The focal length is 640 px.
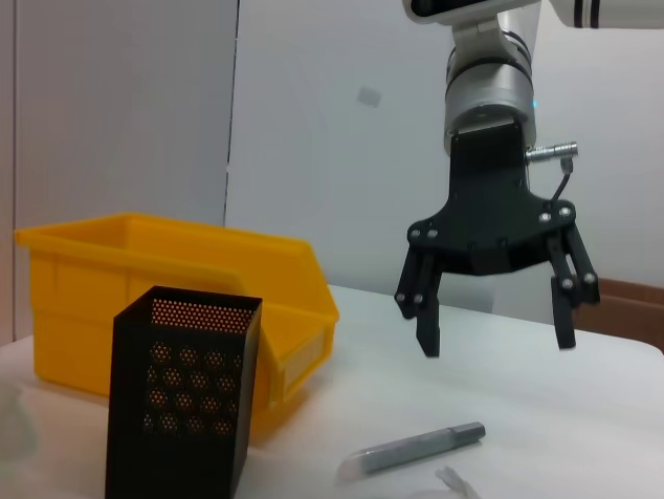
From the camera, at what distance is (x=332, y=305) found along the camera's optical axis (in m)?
0.549

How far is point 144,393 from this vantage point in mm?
347

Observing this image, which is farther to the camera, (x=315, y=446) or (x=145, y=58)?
(x=145, y=58)

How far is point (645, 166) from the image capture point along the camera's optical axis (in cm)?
249.0

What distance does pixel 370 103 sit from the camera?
0.880 metres

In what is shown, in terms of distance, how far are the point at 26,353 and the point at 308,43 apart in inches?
21.78

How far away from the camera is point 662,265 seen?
255.4 centimetres

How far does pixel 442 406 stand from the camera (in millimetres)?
540

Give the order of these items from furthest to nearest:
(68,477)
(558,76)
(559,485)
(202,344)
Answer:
(558,76), (559,485), (68,477), (202,344)

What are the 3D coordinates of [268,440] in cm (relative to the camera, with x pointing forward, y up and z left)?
(45.2, -13.6, 4.5)

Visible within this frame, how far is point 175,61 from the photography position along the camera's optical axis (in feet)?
2.524

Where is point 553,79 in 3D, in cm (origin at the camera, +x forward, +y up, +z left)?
(245.3, 64.6, -83.9)

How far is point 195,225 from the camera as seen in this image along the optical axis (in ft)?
1.888

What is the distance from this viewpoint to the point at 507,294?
2.664 metres

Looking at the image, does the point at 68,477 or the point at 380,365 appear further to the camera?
the point at 380,365

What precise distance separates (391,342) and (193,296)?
1.062 ft

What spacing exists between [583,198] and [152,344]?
8.167 ft

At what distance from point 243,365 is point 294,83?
0.634 m

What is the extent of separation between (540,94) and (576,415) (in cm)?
214.2

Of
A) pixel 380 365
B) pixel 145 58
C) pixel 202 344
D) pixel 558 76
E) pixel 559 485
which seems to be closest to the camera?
pixel 202 344

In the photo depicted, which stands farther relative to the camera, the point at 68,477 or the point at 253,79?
the point at 253,79

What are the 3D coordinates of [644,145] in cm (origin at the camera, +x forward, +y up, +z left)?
(247.2, 39.8, -119.1)

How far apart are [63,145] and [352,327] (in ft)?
1.157
